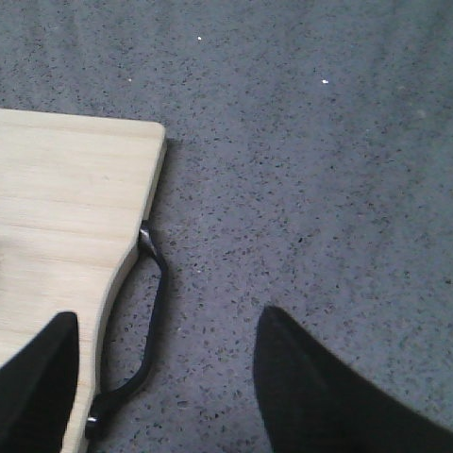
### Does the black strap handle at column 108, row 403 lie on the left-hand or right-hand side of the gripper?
Left.

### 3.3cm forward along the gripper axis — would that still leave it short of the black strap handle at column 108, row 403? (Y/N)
Y.

